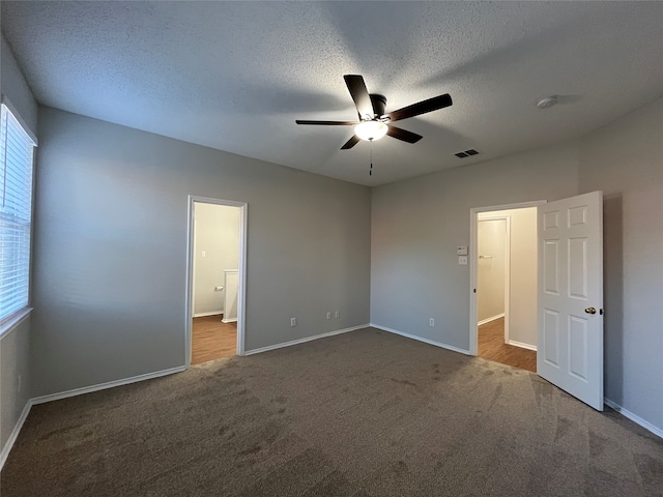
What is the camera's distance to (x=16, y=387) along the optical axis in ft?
7.13

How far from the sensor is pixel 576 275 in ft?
9.32

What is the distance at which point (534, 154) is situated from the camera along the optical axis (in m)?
3.47

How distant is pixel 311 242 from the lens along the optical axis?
4.61 metres

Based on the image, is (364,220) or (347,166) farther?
(364,220)

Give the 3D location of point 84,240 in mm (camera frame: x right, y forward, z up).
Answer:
(-2468, 2771, 78)

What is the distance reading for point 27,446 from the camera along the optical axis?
200 cm

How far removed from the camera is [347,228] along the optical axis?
513 centimetres

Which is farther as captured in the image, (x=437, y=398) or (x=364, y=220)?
(x=364, y=220)

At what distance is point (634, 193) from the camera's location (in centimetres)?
251

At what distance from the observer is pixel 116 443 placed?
2.06m

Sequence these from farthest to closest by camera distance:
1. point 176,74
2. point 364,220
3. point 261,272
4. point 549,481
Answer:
point 364,220
point 261,272
point 176,74
point 549,481

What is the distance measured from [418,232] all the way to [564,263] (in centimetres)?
206

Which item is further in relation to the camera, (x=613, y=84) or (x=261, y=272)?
(x=261, y=272)

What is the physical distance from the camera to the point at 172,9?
154cm

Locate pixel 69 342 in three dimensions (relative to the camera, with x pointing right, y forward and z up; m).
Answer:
(-2.54, 2.70, -0.91)

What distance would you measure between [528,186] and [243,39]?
3.58 metres

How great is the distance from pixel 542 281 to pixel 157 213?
14.9 feet

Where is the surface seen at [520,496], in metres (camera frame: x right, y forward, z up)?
(1.11, 1.64, -1.46)

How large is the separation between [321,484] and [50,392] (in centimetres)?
273

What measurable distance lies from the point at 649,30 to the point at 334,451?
3325mm

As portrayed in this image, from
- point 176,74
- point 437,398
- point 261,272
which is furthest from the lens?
point 261,272

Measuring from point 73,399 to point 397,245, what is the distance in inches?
181
